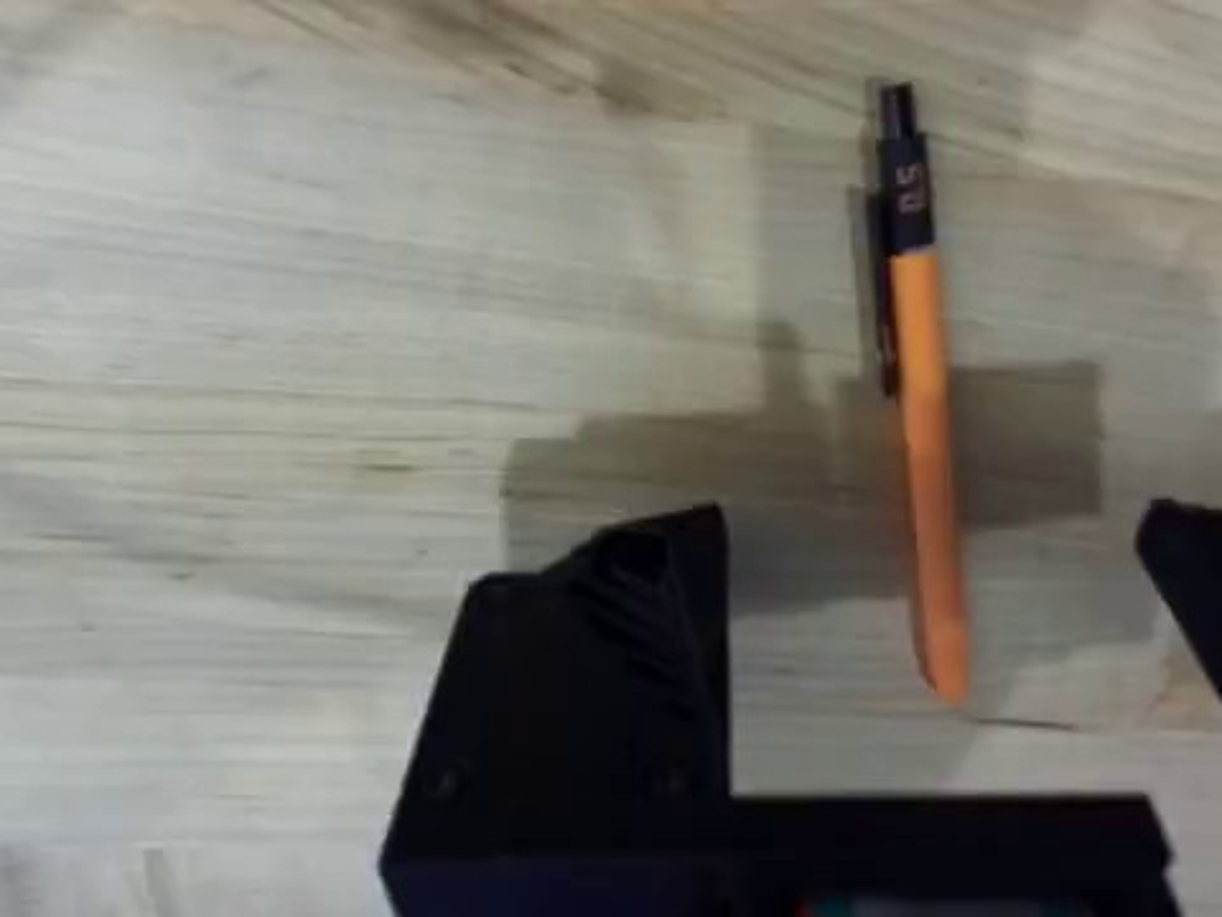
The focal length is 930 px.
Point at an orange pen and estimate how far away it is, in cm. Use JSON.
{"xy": [899, 205], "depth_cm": 19.2}
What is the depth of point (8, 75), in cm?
16.7
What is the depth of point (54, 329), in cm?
18.1
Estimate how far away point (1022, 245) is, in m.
0.206
